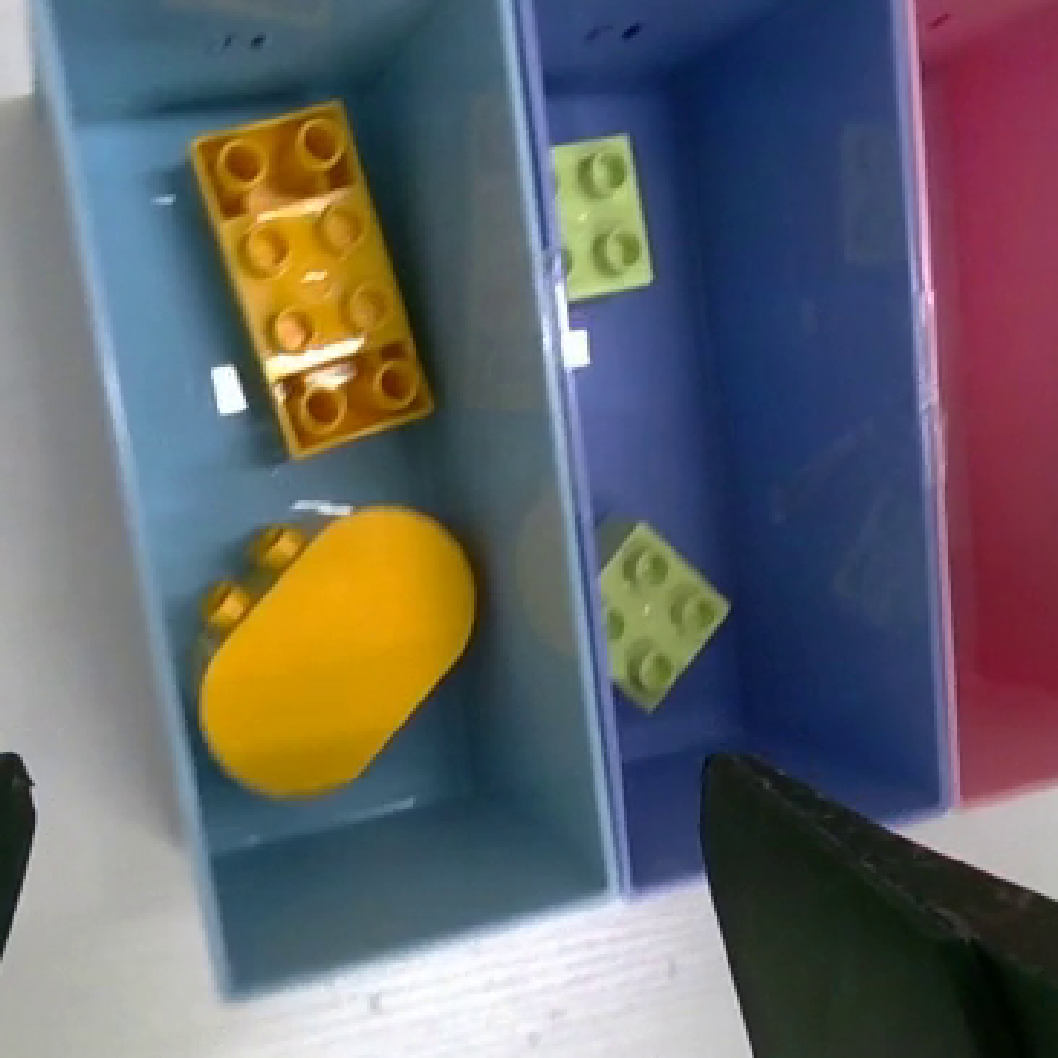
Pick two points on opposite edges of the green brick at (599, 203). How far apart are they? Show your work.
Physical span ≈ 3.2 cm
Opposite edges: (592, 139), (611, 294)
Apparent span = sqrt((611 - 592)^2 + (294 - 139)^2) = 156 px
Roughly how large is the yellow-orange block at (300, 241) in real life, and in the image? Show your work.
Physical span ≈ 6.2 cm
Opposite edges: (264, 123), (360, 435)
Apparent span = sqrt((360 - 264)^2 + (435 - 123)^2) = 326 px
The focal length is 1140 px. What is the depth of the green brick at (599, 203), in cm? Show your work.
Depth = focal length * physical span / apparent span = 1140 * 3.2 / 156 = 23.4 cm
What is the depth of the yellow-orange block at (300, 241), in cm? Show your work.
Depth = focal length * physical span / apparent span = 1140 * 6.2 / 326 = 21.7 cm
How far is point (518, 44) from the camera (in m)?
0.18
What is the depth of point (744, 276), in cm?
25.2
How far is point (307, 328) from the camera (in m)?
0.22
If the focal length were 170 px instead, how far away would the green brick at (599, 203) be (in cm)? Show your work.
Depth = focal length * physical span / apparent span = 170 * 3.2 / 156 = 3.5 cm
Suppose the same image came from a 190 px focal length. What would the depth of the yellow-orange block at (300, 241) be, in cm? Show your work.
Depth = focal length * physical span / apparent span = 190 * 6.2 / 326 = 3.6 cm
